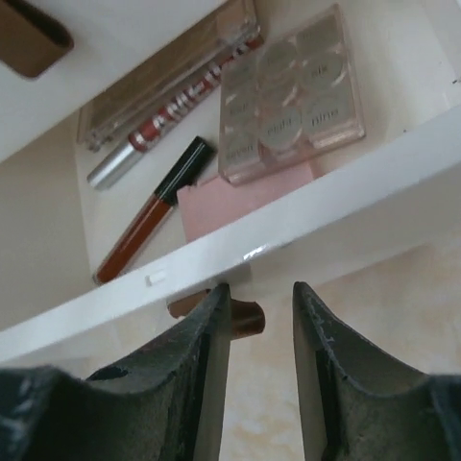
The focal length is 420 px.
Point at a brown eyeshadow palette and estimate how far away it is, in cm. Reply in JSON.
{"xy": [294, 96], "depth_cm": 17.7}
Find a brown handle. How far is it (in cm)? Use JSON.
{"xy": [249, 319], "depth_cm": 16.4}
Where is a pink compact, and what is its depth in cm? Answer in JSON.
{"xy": [240, 197], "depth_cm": 19.4}
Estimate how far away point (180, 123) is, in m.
0.236
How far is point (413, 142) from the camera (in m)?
0.113
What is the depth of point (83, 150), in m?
0.269
